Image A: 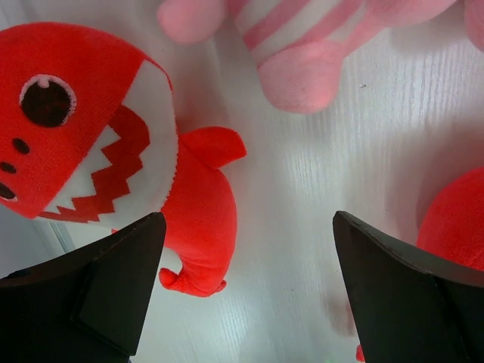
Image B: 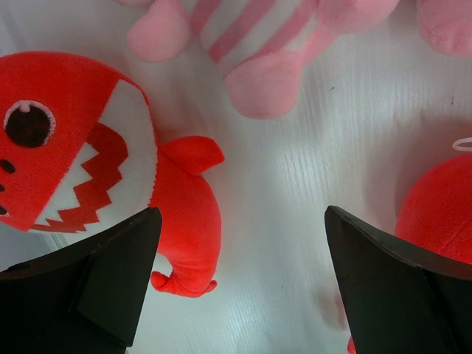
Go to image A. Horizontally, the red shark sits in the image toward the left.
